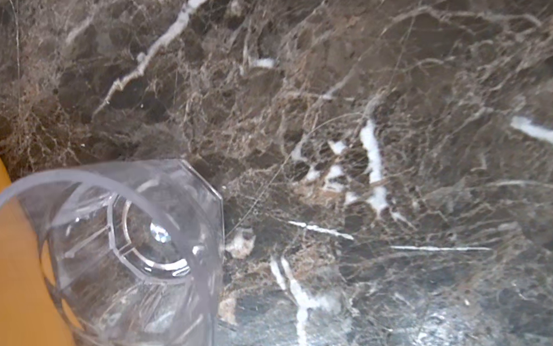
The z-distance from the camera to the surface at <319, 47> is 0.178 meters.
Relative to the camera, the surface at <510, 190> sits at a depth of 0.188 meters.
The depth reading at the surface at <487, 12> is 0.176 meters.
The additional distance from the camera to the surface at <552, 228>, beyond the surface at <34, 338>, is 0.035 meters.
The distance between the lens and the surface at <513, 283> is 0.195 meters.
